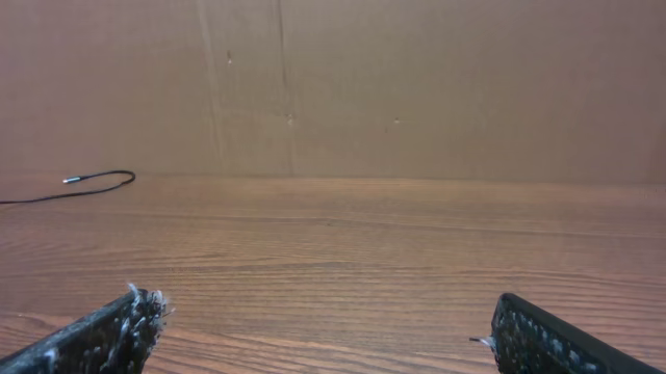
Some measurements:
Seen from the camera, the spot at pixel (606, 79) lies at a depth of 51.1 cm.
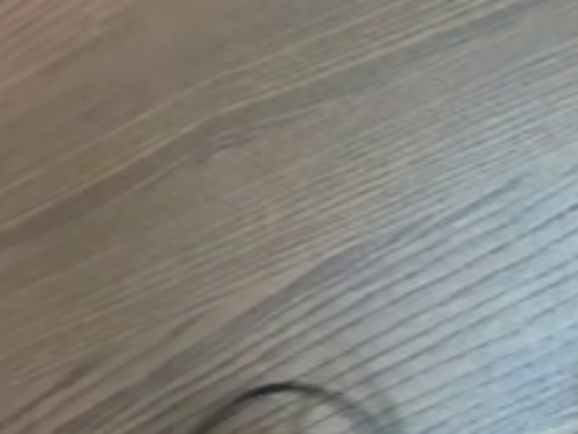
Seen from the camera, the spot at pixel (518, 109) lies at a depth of 46.1 cm.
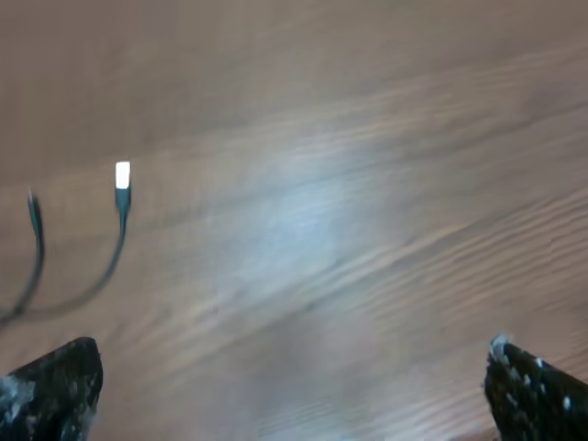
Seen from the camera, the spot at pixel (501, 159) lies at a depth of 42.5 cm.
